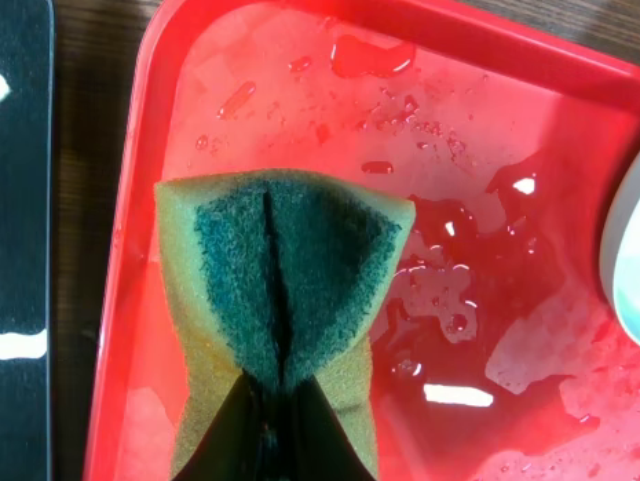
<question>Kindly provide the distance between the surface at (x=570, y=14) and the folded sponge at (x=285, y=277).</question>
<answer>about 182 millimeters</answer>
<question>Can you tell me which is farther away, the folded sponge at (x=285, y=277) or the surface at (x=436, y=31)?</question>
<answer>the surface at (x=436, y=31)</answer>
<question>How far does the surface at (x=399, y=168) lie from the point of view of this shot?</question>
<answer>about 193 millimeters</answer>
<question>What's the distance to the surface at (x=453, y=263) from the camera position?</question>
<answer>about 219 millimeters</answer>
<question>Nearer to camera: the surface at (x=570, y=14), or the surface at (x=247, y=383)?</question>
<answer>the surface at (x=247, y=383)</answer>
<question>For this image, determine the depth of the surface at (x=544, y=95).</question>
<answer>about 200 millimeters</answer>
